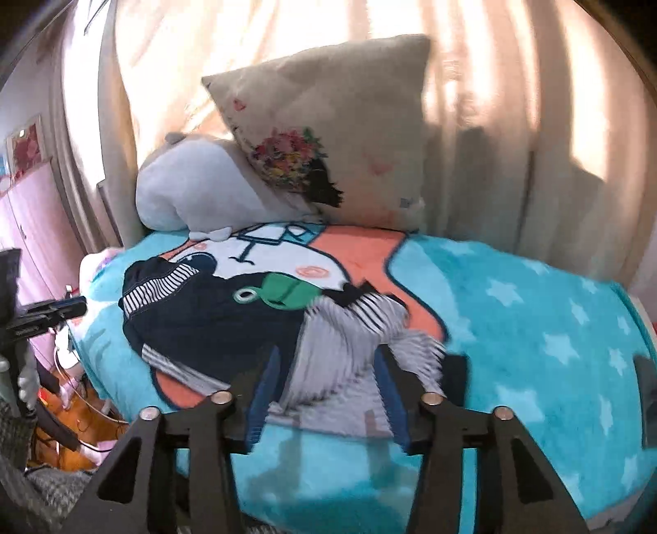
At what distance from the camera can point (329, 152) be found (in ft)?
1.02

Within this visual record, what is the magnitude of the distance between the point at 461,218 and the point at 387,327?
0.922 ft

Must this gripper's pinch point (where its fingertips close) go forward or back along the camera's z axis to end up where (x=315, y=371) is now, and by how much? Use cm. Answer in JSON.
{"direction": "forward", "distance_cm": 6.0}

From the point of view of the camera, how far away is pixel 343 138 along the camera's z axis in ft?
0.95

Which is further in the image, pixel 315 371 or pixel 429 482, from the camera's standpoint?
pixel 315 371

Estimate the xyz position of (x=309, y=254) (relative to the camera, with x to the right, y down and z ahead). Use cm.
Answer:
(-2.2, -4.1, 36.5)

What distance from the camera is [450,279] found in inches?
11.75

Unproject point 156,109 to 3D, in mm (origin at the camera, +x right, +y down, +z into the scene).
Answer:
(-367, -377, 359)

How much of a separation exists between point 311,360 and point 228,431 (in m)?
0.13

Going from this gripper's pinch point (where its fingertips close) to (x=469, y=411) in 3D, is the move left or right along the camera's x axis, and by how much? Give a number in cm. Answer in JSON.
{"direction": "right", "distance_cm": 4.9}

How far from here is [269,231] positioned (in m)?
0.43

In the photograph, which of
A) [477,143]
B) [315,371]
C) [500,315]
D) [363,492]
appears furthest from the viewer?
[477,143]

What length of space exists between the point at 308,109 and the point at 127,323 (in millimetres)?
357

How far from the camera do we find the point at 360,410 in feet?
0.57

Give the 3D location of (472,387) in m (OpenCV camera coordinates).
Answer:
(0.128, 0.091, 0.179)

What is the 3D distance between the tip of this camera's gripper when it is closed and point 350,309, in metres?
0.10

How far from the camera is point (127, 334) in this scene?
9.23 inches

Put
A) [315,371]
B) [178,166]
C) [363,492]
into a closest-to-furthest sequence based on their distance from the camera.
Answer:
[363,492] < [315,371] < [178,166]

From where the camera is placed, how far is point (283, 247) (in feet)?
1.28

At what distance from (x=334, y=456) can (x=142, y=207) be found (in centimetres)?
62.5

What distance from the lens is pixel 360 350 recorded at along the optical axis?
0.661 feet

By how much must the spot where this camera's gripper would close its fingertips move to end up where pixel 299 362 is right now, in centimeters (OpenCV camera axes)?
(-2.1, 2.7, 6.3)

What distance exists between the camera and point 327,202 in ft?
1.29

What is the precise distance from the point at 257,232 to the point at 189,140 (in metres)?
0.26

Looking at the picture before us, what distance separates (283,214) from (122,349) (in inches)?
13.51

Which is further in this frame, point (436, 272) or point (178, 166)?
point (178, 166)

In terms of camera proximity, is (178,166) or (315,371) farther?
(178,166)
